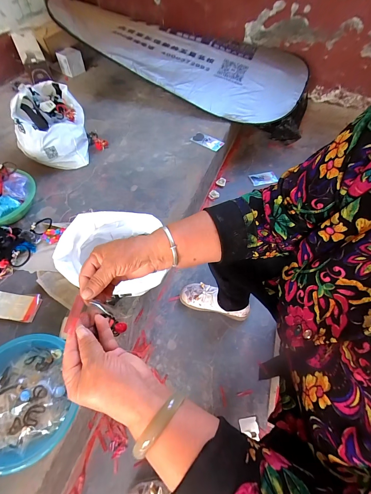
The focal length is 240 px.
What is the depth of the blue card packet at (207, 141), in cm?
103.4
